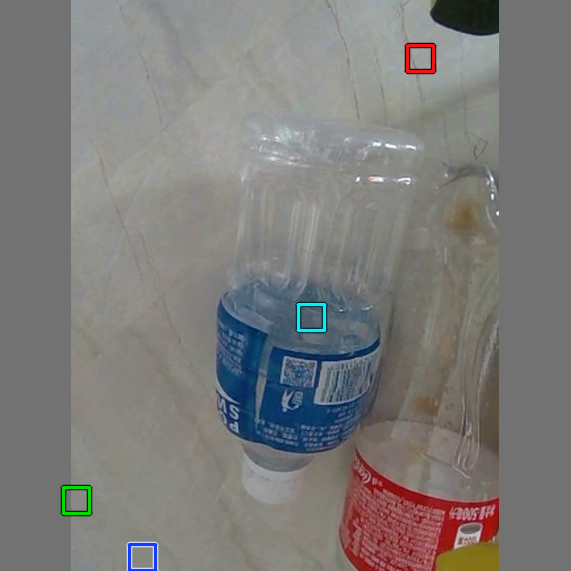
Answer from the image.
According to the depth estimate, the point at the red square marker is 215 mm from the camera.
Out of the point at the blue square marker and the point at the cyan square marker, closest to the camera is the point at the cyan square marker.
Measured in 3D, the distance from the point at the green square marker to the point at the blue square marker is 48 mm.
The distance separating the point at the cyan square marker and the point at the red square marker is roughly 120 mm.
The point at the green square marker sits 275 mm from the camera.
